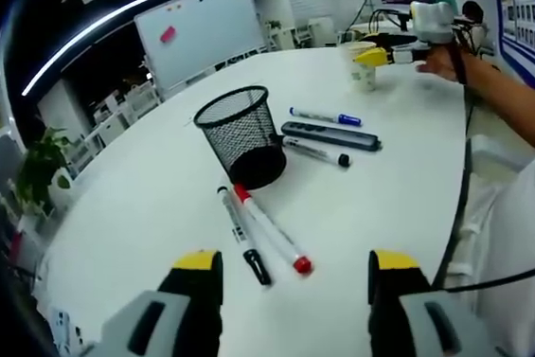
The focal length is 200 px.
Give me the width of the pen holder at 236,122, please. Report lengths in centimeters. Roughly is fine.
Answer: about 7 cm
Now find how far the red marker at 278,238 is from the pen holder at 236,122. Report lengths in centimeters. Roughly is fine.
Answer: about 11 cm
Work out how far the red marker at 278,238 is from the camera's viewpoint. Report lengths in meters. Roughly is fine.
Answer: about 0.16 m
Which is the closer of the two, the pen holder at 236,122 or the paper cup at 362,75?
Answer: the pen holder
